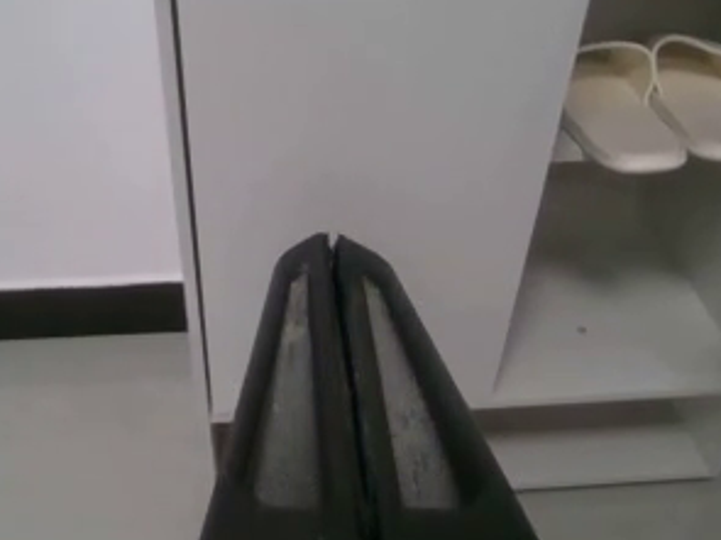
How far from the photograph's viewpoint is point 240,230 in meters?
0.56

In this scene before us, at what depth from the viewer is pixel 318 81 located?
1.649 feet

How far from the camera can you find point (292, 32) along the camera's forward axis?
0.48 meters

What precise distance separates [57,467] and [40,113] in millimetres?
365

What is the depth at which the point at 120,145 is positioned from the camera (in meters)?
0.80

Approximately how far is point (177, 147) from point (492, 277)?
10.57 inches

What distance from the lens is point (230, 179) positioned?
532 mm

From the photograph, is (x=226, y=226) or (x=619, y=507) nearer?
(x=226, y=226)

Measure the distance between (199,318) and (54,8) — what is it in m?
0.34

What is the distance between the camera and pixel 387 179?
1.831ft

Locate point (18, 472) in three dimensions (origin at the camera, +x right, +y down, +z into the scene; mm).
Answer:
(-358, 212, 786)

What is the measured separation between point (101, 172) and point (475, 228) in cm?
41.9

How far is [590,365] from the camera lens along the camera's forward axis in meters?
0.78

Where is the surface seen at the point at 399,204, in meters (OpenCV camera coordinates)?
(0.025, -0.047, 0.573)

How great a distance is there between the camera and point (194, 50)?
471 mm

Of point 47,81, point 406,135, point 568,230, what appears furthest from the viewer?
point 568,230

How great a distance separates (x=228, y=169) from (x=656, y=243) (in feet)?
1.82

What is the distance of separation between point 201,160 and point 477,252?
223 mm

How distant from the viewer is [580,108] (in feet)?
2.26

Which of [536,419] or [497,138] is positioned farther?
[536,419]

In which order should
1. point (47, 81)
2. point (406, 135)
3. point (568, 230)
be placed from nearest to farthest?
point (406, 135), point (47, 81), point (568, 230)

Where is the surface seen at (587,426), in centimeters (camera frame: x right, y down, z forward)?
(23.9, 16.8, 87.8)
